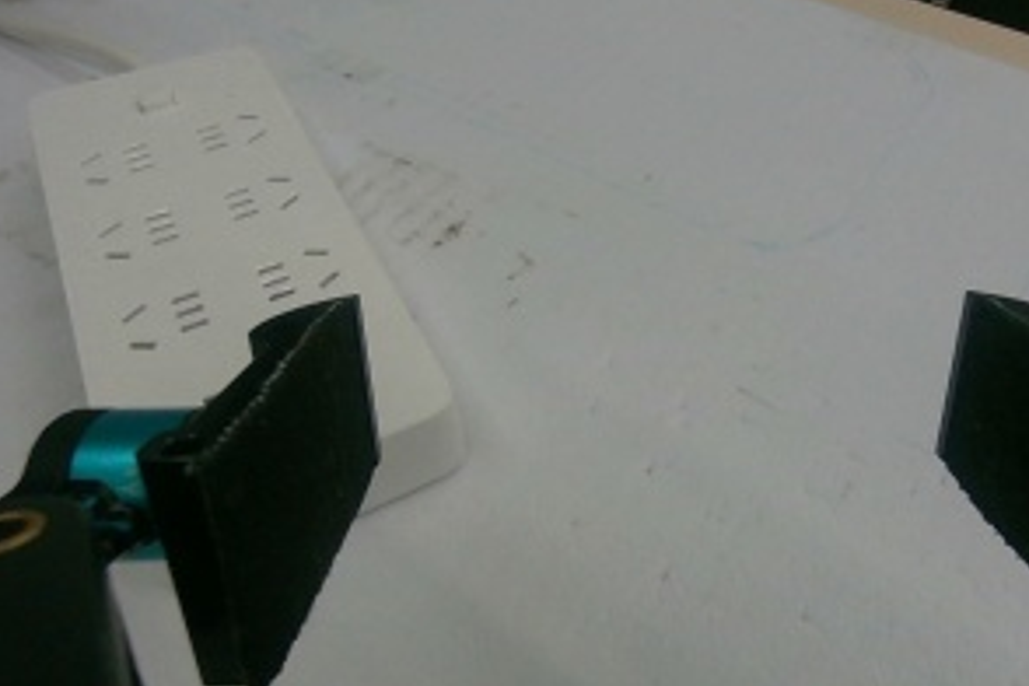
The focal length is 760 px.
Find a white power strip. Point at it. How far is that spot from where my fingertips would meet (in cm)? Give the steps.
Where the fingertips would meet: pixel (657, 425), depth ≈ 11.2 cm
White power strip: pixel (208, 236), depth ≈ 24.1 cm
Forward = object depth - fingertip depth = 24.1 - 11.2 = 12.9 cm
Right of the fingertips ≈ -13.3 cm
Down from the fingertips ≈ -5.2 cm
Distance = √(forward² + right² + down²) = √(12.9² + (-13.3)² + (-5.2)²) = 19.2 cm
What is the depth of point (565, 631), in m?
0.195
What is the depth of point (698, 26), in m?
0.395
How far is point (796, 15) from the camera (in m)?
0.405
